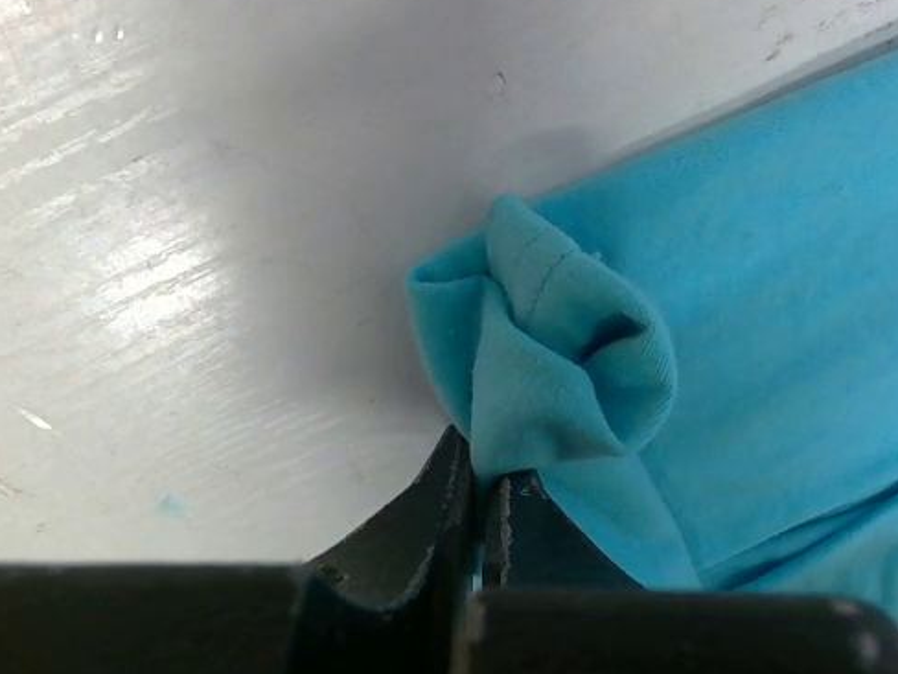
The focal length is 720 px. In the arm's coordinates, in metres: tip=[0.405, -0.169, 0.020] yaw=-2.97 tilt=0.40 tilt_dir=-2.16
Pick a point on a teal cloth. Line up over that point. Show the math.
Teal cloth: at (794, 354)
Where the gripper would land: (482, 421)
Offset right in the image ≈ 0.074 m
Offset up in the image ≈ 0.006 m
Image right, in the arm's axes = (cos(yaw), sin(yaw)) = (cos(-2.97), sin(-2.97)) = (-0.985, -0.171)
Image up, in the arm's axes = (-sin(yaw), cos(yaw)) = (0.171, -0.985)
Move = offset right × image right + offset up × image up = 0.074 × (-0.985, -0.171) + 0.006 × (0.171, -0.985) = (-0.072, -0.019) m
New position = tip + move = (0.405, -0.169) + (-0.072, -0.019) = (0.333, -0.188) m
Length of the move = √((-0.072)² + (-0.019)²) = 0.074 m
Lined up to begin with (within 0.02 m)? 0.074 ≥ 0.02, so no
